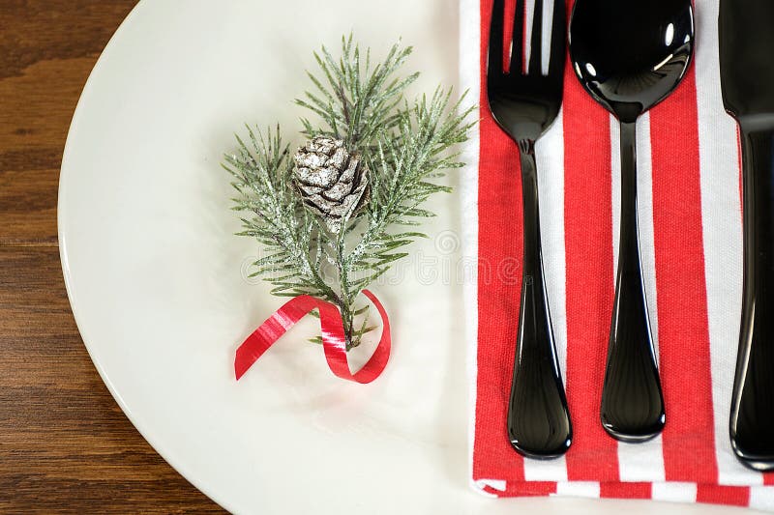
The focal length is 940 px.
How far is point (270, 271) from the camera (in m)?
0.373
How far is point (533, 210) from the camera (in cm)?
35.8
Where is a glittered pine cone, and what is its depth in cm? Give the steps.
Pixel: (330, 180)
Edges: (312, 139), (347, 217)
Span in the image = √((347 - 312)² + (217 - 139)²) = 85 px
Physical span ≈ 3.2 cm
Distance = focal length × physical span / span in the image = 940 × 3.2 / 85 = 35.4 cm
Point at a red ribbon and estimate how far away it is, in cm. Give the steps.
Pixel: (329, 338)
Edges: (248, 336), (389, 342)
Span in the image = √((389 - 248)² + (342 - 336)²) = 141 px
Physical span ≈ 5.3 cm
Distance = focal length × physical span / span in the image = 940 × 5.3 / 141 = 35.3 cm
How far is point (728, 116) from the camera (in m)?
0.358
